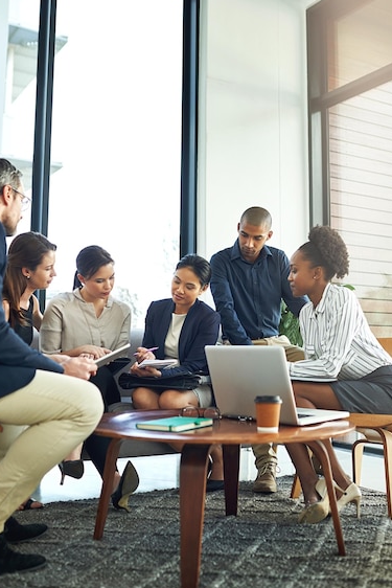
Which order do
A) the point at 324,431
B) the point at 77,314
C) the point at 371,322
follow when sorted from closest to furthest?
the point at 324,431
the point at 77,314
the point at 371,322

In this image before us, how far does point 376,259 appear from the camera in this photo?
479cm

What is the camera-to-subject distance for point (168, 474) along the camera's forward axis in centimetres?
350

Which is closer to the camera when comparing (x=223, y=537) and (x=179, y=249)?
(x=223, y=537)

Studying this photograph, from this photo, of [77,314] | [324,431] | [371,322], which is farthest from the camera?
[371,322]

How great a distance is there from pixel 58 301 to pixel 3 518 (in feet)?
4.73

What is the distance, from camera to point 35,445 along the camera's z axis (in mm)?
1829

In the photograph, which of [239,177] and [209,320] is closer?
[209,320]

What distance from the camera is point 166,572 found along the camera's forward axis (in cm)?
182

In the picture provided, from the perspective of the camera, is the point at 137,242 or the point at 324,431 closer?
the point at 324,431

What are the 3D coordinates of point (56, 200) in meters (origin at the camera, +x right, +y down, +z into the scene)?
(-0.96, -0.64, 4.59)

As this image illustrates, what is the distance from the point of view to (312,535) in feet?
7.32

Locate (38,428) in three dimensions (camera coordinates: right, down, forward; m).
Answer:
(-0.44, 0.37, 1.85)

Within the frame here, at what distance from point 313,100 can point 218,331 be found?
2.95 m

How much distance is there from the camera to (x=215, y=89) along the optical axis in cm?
515

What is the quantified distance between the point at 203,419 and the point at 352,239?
10.8 feet

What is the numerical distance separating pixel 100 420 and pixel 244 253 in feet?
5.62

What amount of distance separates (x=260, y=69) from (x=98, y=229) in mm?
1900

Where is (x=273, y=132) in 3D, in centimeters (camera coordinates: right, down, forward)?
(62, -130, 537)

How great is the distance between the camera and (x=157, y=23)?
5193 mm

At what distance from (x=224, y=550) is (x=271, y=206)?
360 centimetres

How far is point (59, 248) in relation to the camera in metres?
4.54

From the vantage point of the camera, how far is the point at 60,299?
3163mm
